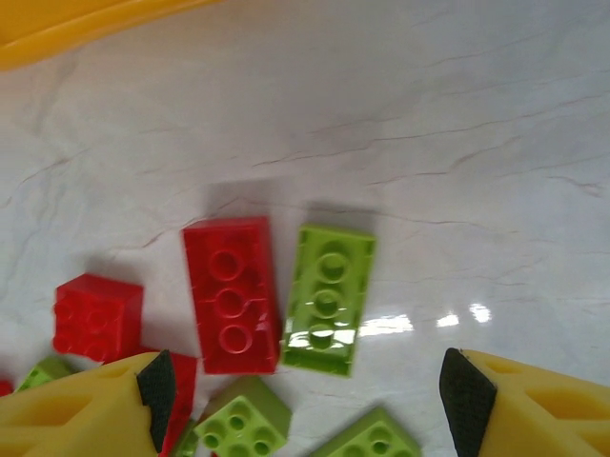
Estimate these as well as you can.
Q: Fingertips to the red brick at 232,293: how far? [cm] Just the number.
A: 6.8
Q: Hey, is the lime brick at 329,297 within 3 cm of your fingertips right now? Reply YES or NO.
A: NO
